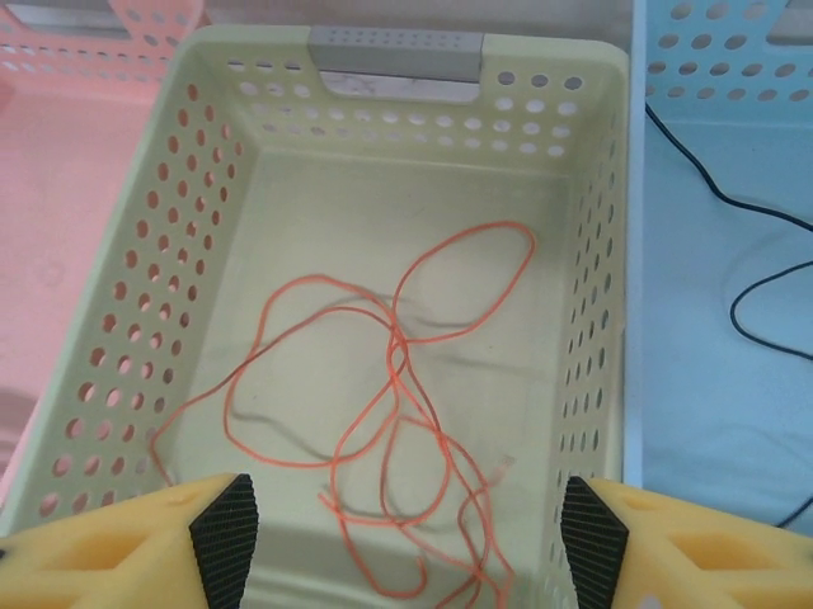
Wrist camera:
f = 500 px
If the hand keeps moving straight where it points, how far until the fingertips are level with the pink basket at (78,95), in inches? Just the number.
12
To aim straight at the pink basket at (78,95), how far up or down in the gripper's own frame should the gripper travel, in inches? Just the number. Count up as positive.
+2
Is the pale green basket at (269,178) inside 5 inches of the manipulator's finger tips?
no
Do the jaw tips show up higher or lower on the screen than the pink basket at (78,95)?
lower
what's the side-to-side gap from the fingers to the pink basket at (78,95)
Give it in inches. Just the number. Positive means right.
-9
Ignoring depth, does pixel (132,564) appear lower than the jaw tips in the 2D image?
yes
